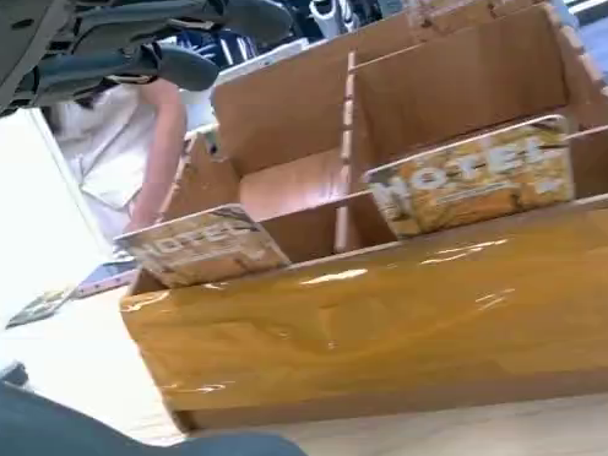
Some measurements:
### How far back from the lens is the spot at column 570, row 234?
Somewhere near 15.8 centimeters.

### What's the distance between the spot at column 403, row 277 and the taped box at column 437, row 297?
~1.2 centimeters

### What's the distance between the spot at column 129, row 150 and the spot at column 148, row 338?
Best guess: 75.1 centimeters.

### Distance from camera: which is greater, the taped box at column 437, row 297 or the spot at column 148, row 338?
The spot at column 148, row 338 is further away.

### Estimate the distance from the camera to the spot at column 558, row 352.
Roughly 17.5 centimeters.

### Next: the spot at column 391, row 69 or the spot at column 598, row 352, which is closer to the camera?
Looks like the spot at column 598, row 352.

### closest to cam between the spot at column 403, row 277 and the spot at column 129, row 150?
The spot at column 403, row 277, I think.

